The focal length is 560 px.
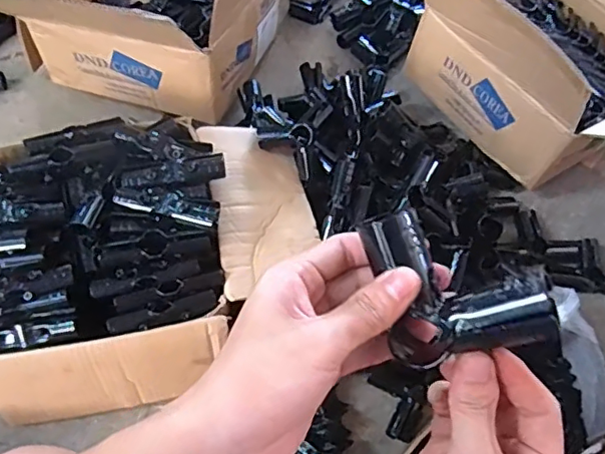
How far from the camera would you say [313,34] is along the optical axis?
3.457ft

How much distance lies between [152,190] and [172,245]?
78 mm

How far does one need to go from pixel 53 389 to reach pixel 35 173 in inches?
10.68

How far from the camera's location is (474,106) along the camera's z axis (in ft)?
2.984

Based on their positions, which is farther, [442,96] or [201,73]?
[442,96]

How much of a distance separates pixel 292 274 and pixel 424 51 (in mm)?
752

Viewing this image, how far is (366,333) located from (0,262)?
0.526 m

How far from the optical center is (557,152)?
2.710 ft

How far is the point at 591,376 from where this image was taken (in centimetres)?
73.8

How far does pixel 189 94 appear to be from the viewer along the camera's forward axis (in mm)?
873

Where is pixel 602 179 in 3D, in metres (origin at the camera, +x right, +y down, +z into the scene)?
(0.509, -0.079, 0.968)

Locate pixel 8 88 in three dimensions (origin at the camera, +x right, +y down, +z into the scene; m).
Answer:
(-0.510, -0.239, 0.963)

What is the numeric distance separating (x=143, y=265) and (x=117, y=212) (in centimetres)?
7.5

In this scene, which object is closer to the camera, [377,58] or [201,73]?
[201,73]

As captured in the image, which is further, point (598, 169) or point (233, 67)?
point (598, 169)

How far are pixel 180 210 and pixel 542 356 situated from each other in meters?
0.520

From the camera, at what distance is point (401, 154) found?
825mm

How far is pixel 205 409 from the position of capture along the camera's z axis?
251mm

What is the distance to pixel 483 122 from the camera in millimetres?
912

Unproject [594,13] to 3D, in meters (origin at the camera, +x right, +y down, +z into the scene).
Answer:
(0.503, -0.367, 0.989)

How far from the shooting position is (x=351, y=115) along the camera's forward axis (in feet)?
2.762
